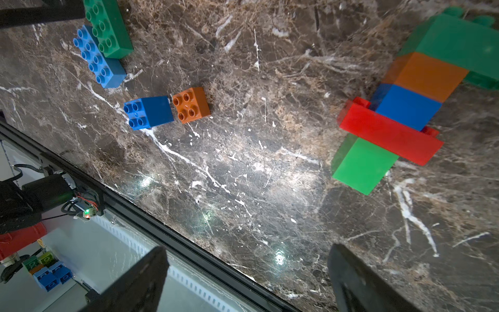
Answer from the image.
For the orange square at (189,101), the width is 1.4 inches.
